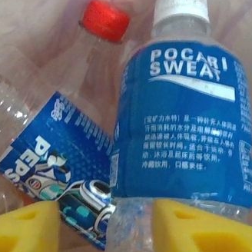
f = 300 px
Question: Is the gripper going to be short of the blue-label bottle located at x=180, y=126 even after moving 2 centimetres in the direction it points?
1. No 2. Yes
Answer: 2.

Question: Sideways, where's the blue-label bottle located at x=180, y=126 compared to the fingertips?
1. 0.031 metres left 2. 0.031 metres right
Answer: 2.

